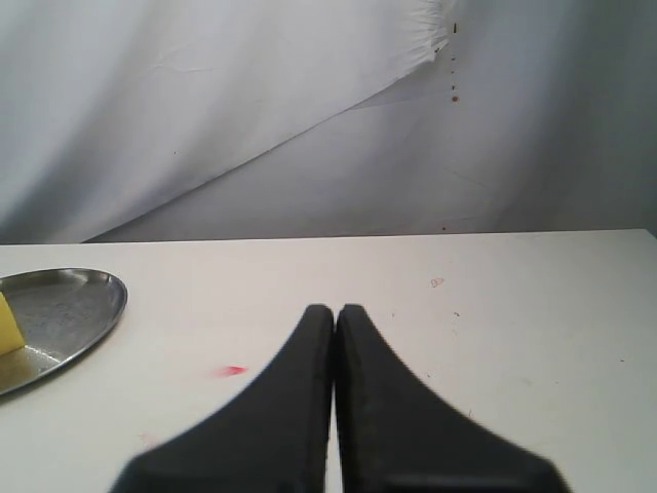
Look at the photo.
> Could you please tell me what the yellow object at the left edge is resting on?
A metal tray
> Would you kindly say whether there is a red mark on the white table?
Yes, there is.
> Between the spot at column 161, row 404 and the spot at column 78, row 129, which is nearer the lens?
spot at column 161, row 404
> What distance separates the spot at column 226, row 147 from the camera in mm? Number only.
792
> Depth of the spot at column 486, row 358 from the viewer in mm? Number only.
454
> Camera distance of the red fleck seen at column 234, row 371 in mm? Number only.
458
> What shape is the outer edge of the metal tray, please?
Rounded
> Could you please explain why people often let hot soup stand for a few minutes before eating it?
Letting it cool a little helps them avoid burning their mouths.
